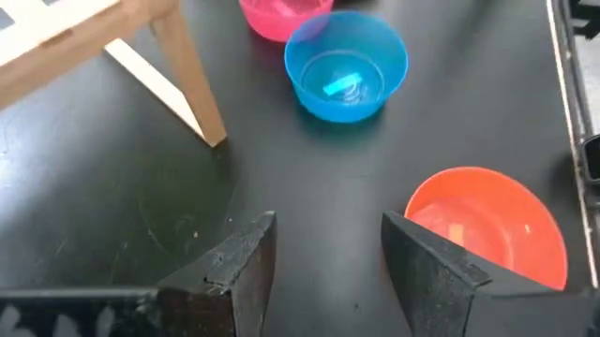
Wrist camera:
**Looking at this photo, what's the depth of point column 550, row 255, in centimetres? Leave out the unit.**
22.2

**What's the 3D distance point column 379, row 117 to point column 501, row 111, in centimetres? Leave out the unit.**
13.2

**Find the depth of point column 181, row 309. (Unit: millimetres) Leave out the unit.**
40

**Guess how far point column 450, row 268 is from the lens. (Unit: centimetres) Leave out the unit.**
6.5

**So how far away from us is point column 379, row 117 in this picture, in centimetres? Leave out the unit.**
31.6

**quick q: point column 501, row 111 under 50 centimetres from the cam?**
Yes.

